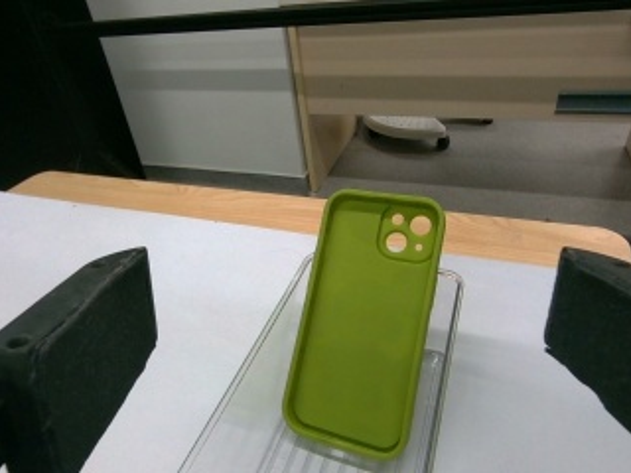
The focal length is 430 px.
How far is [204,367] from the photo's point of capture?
31.1 cm

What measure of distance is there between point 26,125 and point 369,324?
60.76 inches

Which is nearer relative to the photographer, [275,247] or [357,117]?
[275,247]

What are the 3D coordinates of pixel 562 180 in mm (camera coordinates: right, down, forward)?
(927, -211, 1606)

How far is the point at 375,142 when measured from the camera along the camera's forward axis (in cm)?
202.3

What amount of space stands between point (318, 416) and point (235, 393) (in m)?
0.066

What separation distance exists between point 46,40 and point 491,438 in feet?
5.278

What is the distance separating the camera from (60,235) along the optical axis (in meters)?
0.481

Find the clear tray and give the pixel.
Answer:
(450, 304)

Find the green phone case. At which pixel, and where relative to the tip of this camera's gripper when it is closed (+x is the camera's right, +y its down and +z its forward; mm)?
(367, 316), offset (25, 40, 150)

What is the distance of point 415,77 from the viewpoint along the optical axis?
4.356ft

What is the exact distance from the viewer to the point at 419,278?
25.9cm

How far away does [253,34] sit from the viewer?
139.9 cm

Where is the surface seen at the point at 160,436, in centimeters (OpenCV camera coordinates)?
(-9.9, 12.8, 27.0)

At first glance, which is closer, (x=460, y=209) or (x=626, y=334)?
(x=626, y=334)

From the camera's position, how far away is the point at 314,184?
1.693m

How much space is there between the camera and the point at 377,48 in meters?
1.309

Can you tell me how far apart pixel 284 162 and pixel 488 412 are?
147.9 centimetres

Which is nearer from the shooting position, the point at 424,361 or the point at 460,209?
the point at 424,361
